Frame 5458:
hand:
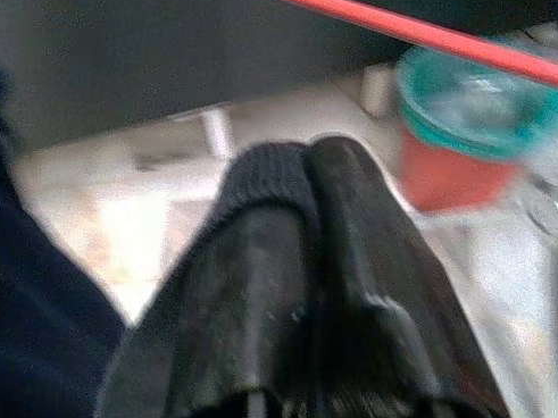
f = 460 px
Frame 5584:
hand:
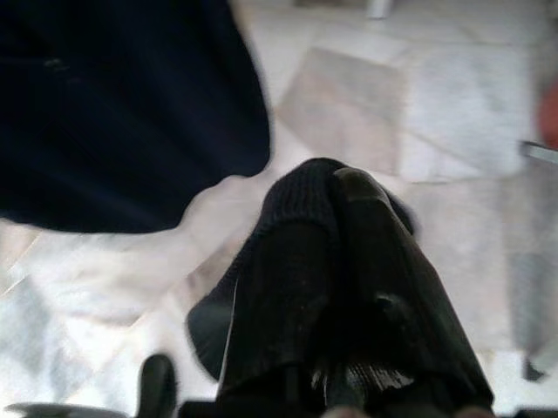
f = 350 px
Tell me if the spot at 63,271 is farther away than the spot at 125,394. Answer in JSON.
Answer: {"answer": true}
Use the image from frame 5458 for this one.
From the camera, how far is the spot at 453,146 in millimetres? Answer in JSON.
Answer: {"answer_mm": 737}
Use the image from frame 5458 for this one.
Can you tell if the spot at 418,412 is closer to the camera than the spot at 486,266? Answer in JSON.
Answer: {"answer": true}
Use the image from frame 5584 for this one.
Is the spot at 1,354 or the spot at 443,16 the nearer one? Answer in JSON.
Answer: {"answer": "spot at 1,354"}
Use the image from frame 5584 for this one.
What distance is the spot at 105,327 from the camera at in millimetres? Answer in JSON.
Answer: {"answer_mm": 685}
